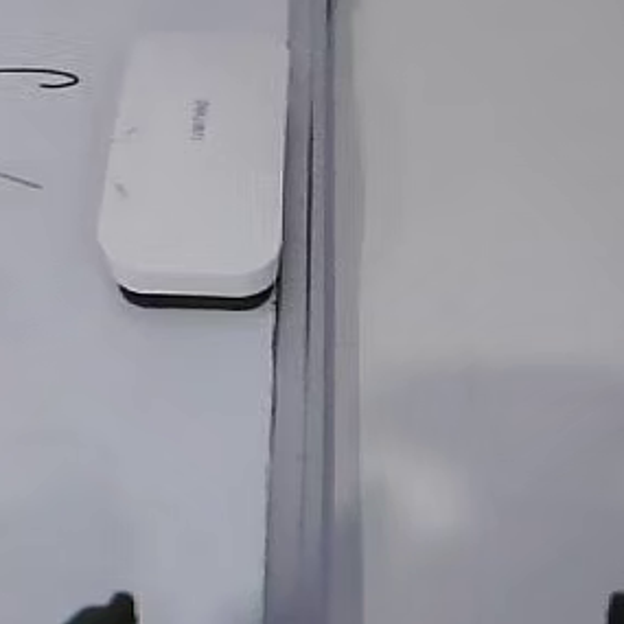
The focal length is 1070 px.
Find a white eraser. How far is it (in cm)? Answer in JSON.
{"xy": [193, 178], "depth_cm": 37.2}
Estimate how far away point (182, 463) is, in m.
0.34
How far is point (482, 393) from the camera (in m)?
0.38
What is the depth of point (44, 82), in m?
0.44
